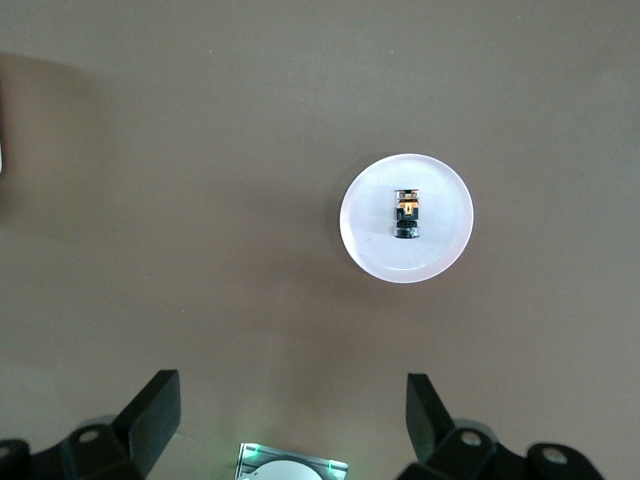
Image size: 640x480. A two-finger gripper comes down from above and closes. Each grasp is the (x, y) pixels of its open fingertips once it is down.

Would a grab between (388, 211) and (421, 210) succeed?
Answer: Yes

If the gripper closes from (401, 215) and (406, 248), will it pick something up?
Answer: No

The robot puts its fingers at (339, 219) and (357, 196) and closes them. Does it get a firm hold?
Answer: No

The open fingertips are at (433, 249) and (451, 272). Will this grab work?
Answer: Yes

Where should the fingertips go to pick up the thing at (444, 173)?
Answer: [[442, 195], [469, 178]]

